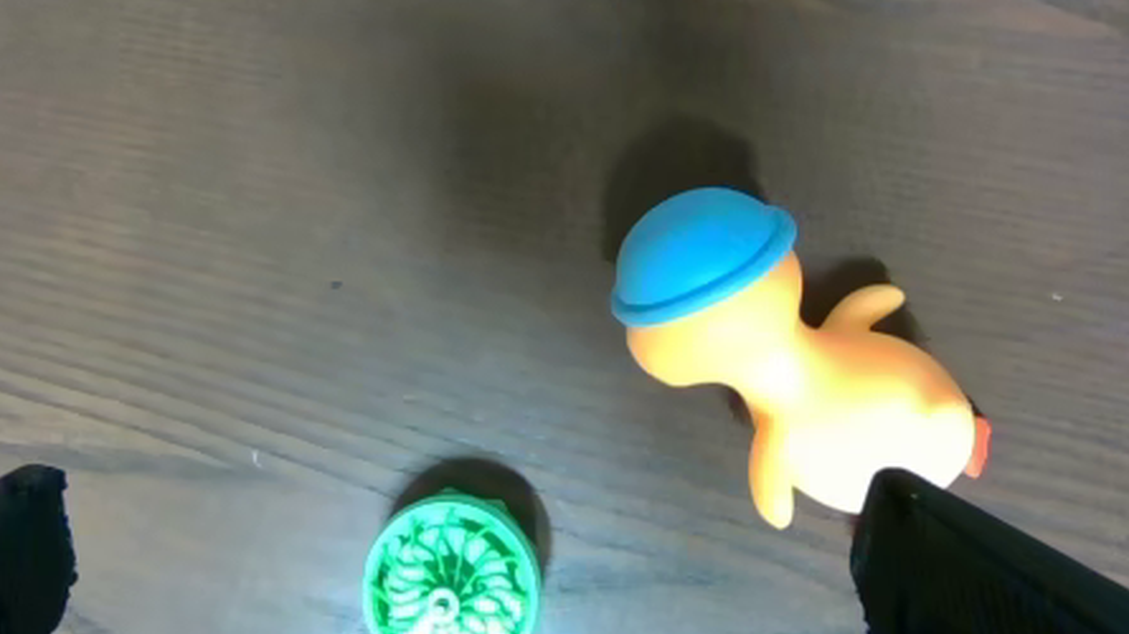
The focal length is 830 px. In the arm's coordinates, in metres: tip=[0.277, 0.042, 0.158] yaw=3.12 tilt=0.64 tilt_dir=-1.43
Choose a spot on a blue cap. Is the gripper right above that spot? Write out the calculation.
Blue cap: pixel (706, 244)
Spot straight below the gripper: (509, 419)
Error right in the image ≈ 0.053 m
Error up in the image ≈ 0.048 m
Image right, in the arm's axes = (cos(yaw), sin(yaw)) = (cos(3.12), sin(3.12)) = (-1.000, 0.022)
Image up, in the arm's axes = (-sin(yaw), cos(yaw)) = (-0.022, -1.000)
Move = error right × image right + error up × image up = 0.053 × (-1.000, 0.022) + 0.048 × (-0.022, -1.000) = (-0.054, -0.047) m
Target = tip + move = (0.277, 0.042) + (-0.054, -0.047) = (0.223, -0.005) m
Distance to move = √((-0.054)² + (-0.047)²) = 0.072 m
Lined up (within 0.02 m)? 0.072 ≥ 0.02, so no
